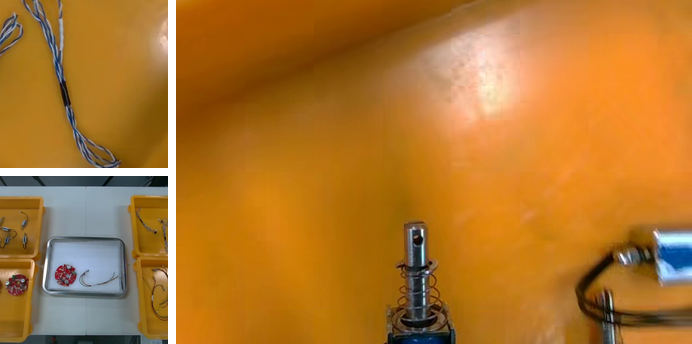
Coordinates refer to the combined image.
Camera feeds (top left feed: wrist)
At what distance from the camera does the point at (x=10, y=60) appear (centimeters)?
18.8 centimeters

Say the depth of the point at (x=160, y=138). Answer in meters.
0.220 meters

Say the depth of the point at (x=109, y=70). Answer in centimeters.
19.7 centimeters

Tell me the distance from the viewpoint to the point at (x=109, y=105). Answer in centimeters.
20.7 centimeters

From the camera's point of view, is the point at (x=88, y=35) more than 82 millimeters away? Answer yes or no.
Yes

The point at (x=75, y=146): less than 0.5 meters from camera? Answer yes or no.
Yes

